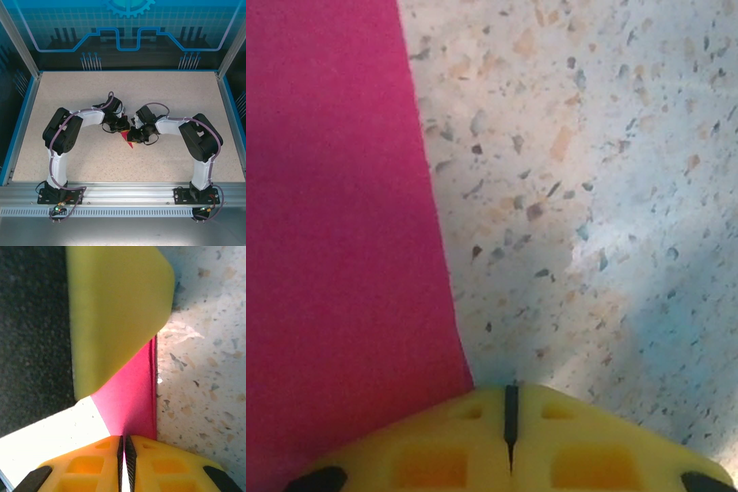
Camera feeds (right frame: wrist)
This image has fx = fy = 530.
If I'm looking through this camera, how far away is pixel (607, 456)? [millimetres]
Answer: Its depth is about 70 mm.
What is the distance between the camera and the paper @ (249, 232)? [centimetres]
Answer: About 6.0 cm from the camera.
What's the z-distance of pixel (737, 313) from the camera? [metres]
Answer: 0.139 m.
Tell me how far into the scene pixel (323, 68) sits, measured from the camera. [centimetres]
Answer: About 5.8 cm from the camera.
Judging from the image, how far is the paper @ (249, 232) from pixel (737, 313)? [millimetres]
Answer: Roughly 123 mm in a straight line.
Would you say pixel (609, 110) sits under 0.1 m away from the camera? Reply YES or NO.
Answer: YES
